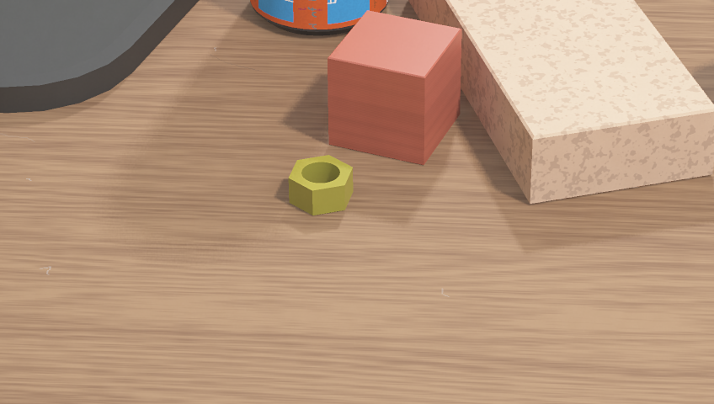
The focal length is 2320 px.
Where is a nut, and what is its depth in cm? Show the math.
Pixel: (321, 185)
Edge pixels: (289, 185), (352, 185)
Span in the image = 352 - 289 = 63 px
Actual span ≈ 2.1 cm
Depth = focal length · actual span / span in the image = 2320 · 2.1 / 63 = 77.3 cm
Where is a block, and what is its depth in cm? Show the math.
Pixel: (394, 87)
Edge pixels: (379, 155), (407, 18)
Span in the image = √((407 - 379)² + (155 - 18)²) = 140 px
Actual span ≈ 4.9 cm
Depth = focal length · actual span / span in the image = 2320 · 4.9 / 140 = 81.2 cm
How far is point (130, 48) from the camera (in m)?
0.840
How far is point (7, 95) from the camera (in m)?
0.819
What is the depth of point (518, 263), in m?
0.745
